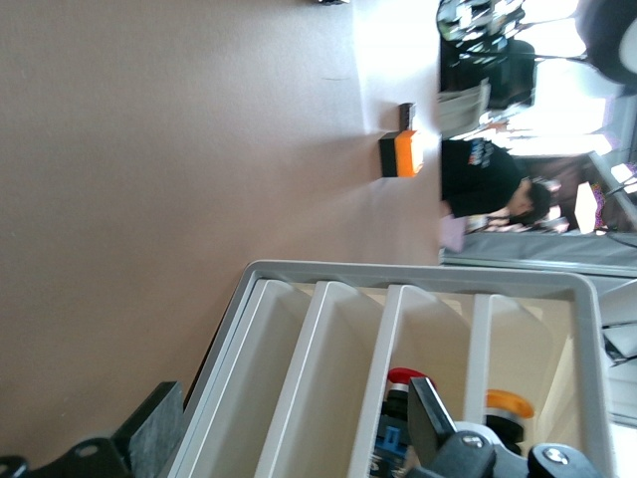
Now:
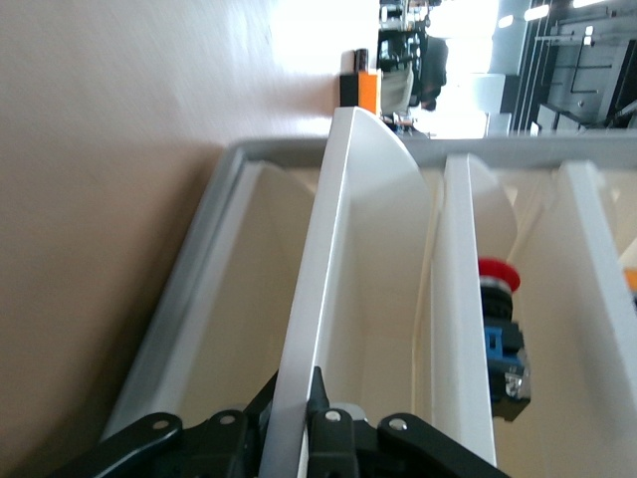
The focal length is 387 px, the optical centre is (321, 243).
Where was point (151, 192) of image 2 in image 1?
[185, 327]
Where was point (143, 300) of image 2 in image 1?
hidden
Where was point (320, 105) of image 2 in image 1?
[352, 182]
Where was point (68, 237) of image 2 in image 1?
[135, 372]
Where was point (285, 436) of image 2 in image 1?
out of view
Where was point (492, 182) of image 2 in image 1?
[429, 301]
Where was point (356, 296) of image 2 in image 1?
[337, 377]
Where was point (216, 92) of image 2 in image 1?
[233, 241]
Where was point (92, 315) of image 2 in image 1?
hidden
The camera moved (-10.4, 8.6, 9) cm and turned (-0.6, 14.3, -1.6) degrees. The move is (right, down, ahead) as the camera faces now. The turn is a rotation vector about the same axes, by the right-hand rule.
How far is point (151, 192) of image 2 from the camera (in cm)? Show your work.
Match in image 1: (185, 327)
Lens distortion: small
With the camera's turn undone = (185, 327) rotated by (0.6, -14.3, 1.6) degrees = (61, 328)
Parallax in y = 328 - 192 = 136 px
Pixels from centre = 328 - 243 = 85 px
Depth = (focal length × move down - pixels from centre × move ahead) / parallax = (387 × 8.6 - 85 × 9) / 136 = (3328.2 - 765) / 136 = 2563.2 / 136 = 18.8 cm
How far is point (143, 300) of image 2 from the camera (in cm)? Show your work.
Match in image 1: hidden, so can't triangulate
Depth by eye ≈ 18.6 cm
